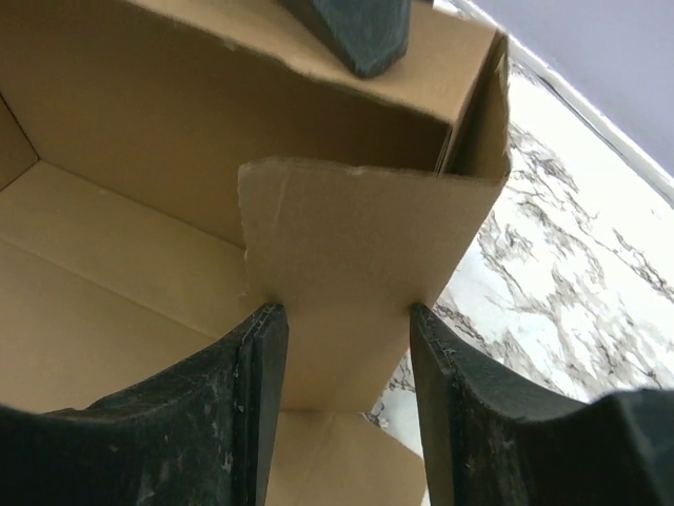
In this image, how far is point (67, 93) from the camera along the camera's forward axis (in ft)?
0.700

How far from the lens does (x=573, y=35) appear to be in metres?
0.441

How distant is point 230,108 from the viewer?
0.580 feet

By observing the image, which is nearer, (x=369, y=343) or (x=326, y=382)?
(x=369, y=343)

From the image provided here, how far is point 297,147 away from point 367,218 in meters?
0.080

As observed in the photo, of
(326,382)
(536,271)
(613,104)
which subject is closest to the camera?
(326,382)

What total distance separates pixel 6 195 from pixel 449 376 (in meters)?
0.293

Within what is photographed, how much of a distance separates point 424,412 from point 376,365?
0.254 feet

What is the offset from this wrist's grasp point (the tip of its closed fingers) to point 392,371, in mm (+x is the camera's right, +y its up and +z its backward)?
(20, -30, -40)

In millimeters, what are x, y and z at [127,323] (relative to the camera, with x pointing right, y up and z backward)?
(-111, -37, -249)

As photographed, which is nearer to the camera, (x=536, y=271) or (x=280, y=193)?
(x=280, y=193)

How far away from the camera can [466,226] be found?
0.361 feet

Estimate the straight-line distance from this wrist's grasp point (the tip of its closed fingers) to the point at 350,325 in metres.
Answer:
0.008

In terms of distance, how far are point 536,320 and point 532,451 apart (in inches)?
10.73

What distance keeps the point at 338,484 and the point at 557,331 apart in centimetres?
17.2

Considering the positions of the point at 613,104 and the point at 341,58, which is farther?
the point at 613,104

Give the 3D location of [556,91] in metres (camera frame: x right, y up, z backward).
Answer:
(0.220, 0.162, -0.444)

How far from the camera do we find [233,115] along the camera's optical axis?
180 mm

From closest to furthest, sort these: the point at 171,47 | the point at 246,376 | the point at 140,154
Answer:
1. the point at 246,376
2. the point at 171,47
3. the point at 140,154

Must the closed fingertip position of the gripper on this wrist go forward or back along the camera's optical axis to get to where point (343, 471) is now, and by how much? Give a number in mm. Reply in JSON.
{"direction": "forward", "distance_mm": 73}

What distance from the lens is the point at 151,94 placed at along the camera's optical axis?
19.0 centimetres

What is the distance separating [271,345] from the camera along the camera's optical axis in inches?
4.85

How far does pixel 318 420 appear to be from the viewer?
0.764 feet

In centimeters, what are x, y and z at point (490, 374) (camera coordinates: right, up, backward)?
(2.9, -2.3, -8.4)

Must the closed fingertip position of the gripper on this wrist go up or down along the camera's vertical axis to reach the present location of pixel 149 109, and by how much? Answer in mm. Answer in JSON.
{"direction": "up", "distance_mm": 81}

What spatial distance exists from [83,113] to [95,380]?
129mm

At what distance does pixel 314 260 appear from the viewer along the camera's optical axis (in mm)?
125
